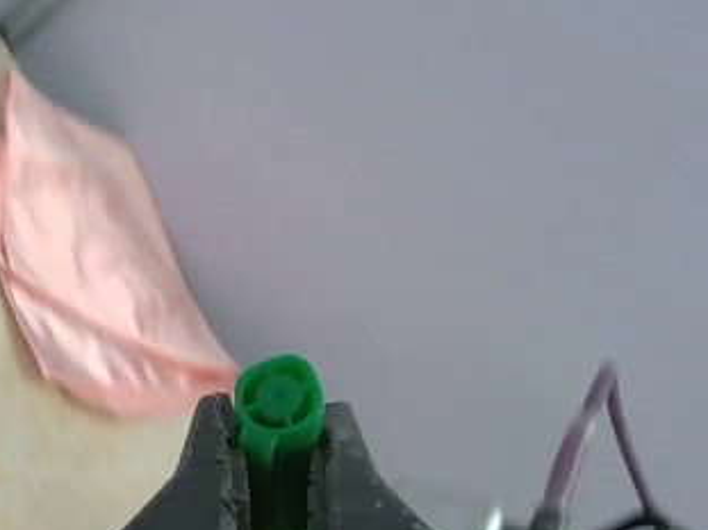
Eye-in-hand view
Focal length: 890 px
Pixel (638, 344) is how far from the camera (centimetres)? 76.2 centimetres
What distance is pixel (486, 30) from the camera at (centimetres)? 74.8 centimetres
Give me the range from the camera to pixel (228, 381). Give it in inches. 31.0 inches
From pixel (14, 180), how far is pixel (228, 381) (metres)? 0.251 metres
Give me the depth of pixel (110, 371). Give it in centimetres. 66.9 centimetres
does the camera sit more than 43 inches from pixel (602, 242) no
